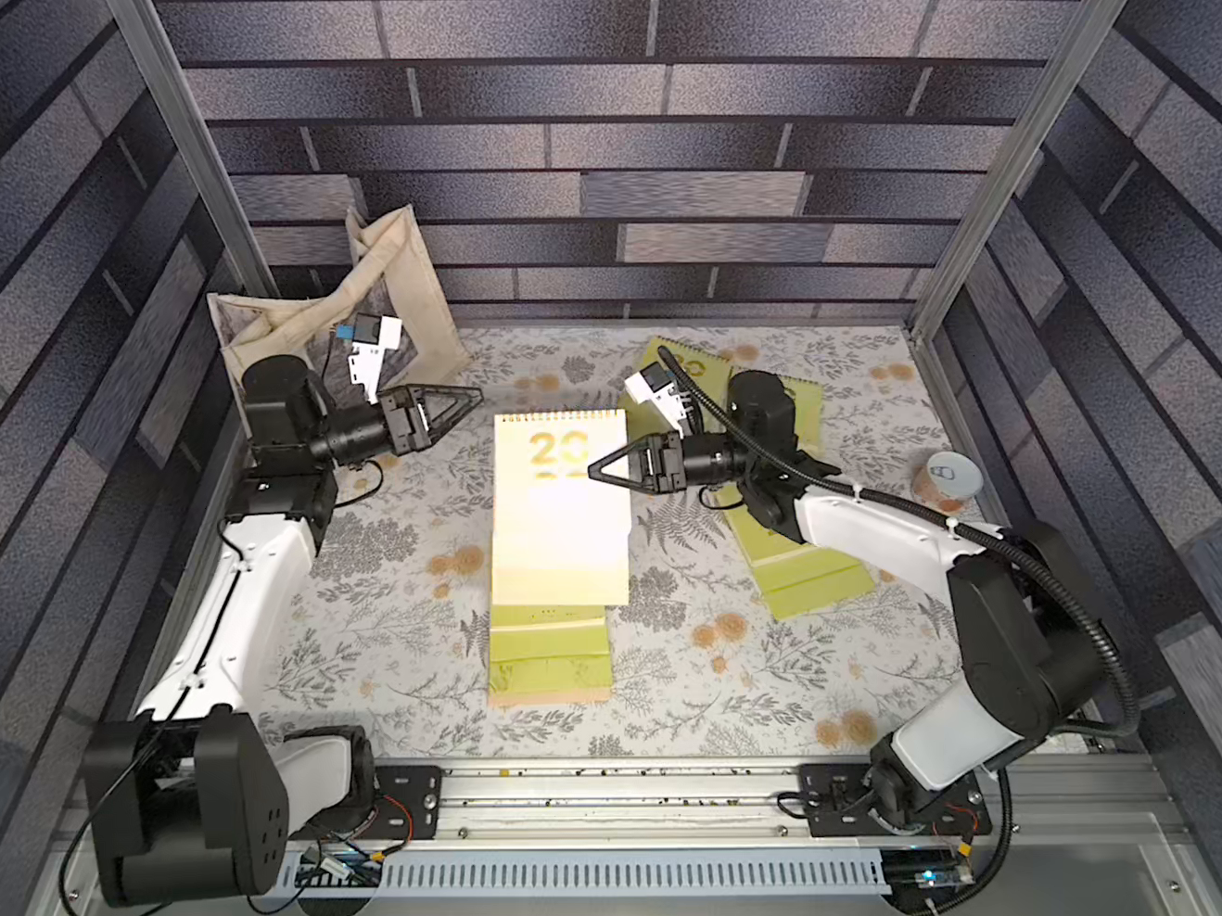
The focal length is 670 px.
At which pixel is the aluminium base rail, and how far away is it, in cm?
(491, 807), 76.9 cm
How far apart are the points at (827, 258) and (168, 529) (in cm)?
112.4
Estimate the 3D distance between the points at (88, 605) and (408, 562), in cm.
37.2
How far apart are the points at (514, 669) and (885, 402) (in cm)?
74.1
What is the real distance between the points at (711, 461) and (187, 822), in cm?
53.6
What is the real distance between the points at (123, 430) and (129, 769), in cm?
56.4
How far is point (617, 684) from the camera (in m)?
0.840
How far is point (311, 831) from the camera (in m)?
0.736
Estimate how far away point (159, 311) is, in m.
0.914
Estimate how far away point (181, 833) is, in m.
0.416
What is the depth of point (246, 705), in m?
0.436
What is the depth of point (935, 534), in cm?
53.0
